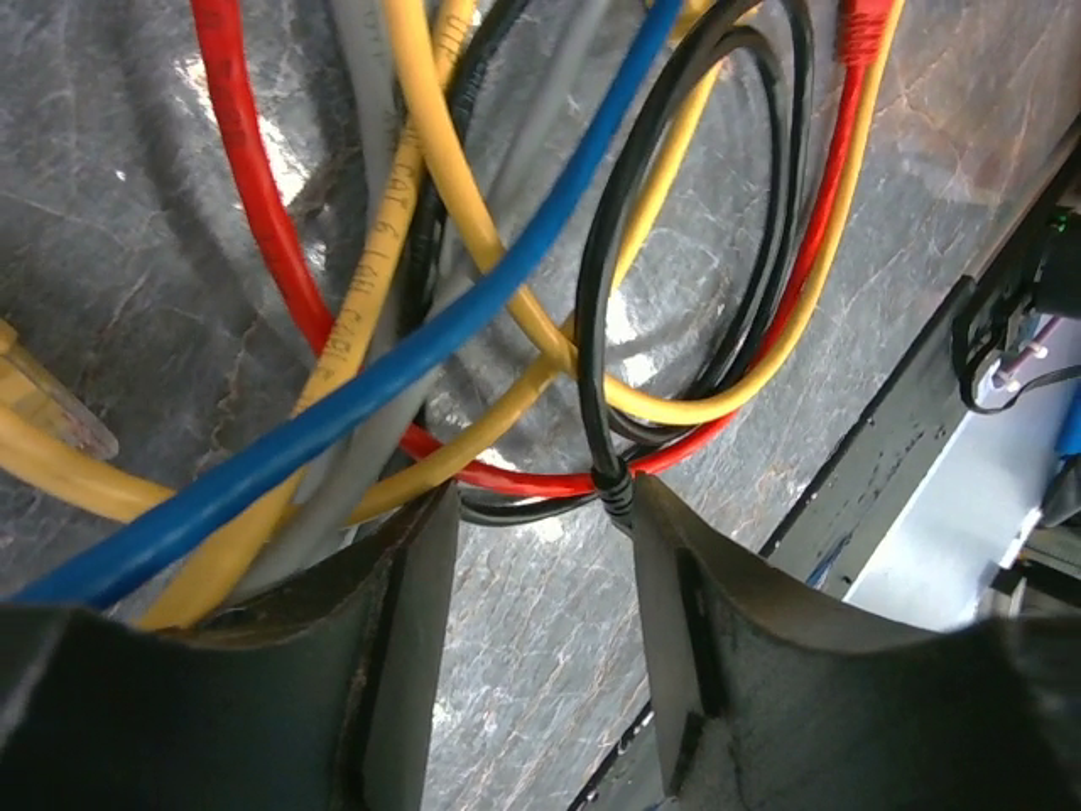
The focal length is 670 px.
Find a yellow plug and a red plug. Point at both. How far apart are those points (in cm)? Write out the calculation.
Yellow plug: at (31, 392), depth ≈ 9.7 cm
Red plug: at (853, 51), depth ≈ 21.3 cm
Offset across the image ≈ 20.8 cm
Depth offset = 21.3 - 9.7 = 11.6 cm
Total distance = sqrt(offset across the image^2 + depth offset^2) = sqrt(20.8^2 + 11.6^2) = 23.8 cm
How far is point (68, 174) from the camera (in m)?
0.10
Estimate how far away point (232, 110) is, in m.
0.10
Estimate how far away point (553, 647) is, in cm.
22.3
